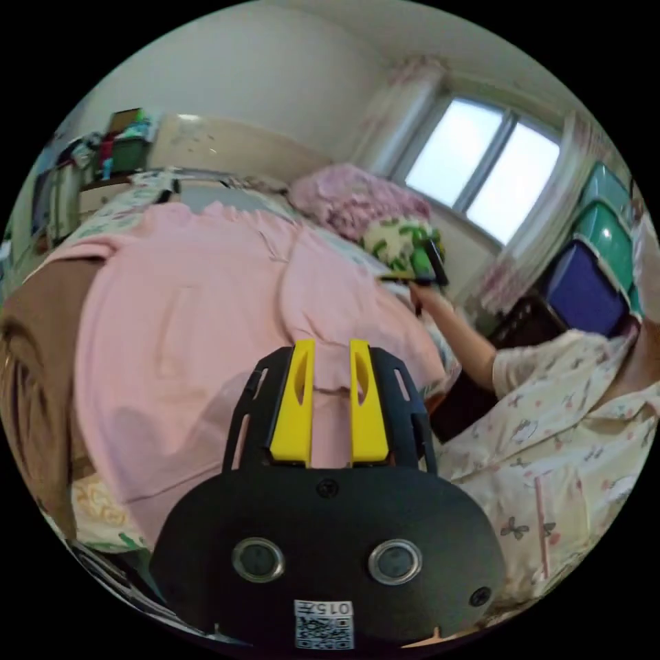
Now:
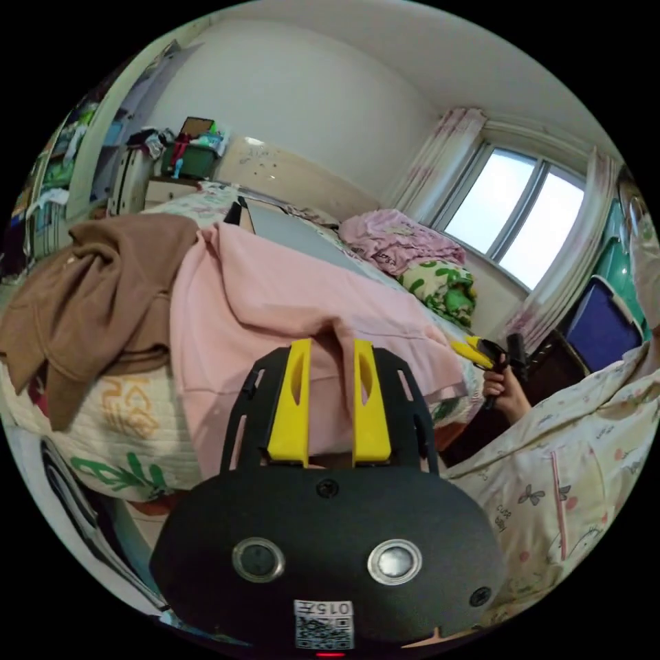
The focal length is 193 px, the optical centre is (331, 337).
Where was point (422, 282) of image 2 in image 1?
[385, 243]
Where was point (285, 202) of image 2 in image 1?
[226, 174]
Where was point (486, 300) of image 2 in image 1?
[455, 254]
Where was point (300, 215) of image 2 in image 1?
[243, 185]
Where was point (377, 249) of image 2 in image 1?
[332, 212]
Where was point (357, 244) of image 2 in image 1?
[309, 208]
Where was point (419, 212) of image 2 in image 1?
[376, 165]
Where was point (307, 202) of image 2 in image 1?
[250, 169]
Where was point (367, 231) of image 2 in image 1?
[319, 192]
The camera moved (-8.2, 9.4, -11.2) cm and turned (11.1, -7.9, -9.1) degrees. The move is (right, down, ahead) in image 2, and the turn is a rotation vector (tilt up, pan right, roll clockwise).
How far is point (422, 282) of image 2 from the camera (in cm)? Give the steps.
Same point in image 1: (385, 243)
Lens distortion: too large to triangulate
Estimated depth ≈ 148.9 cm
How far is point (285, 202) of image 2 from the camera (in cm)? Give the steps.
Same point in image 1: (226, 174)
Lens distortion: too large to triangulate
Estimated depth ≈ 254.3 cm
